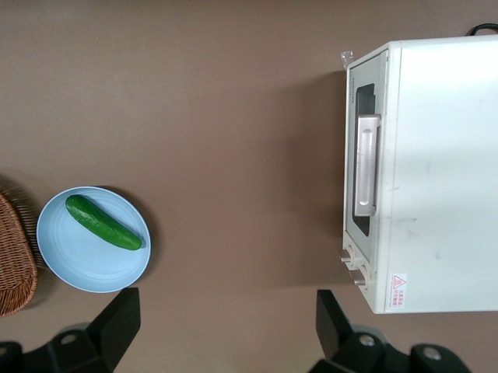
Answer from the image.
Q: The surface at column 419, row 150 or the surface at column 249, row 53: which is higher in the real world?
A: surface at column 419, row 150
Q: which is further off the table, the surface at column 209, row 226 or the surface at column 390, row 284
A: surface at column 390, row 284
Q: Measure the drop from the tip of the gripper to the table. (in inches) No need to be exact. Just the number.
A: 17
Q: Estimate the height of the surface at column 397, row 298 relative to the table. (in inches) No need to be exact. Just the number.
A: 8
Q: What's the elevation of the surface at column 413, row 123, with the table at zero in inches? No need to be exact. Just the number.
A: 8
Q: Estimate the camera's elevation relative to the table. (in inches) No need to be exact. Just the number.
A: 23
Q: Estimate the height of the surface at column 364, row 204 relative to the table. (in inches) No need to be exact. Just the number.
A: 7
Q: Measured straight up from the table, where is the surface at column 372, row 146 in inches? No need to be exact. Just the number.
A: 7
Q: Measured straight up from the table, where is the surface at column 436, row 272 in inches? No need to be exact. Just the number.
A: 8
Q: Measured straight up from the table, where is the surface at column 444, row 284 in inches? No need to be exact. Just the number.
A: 8
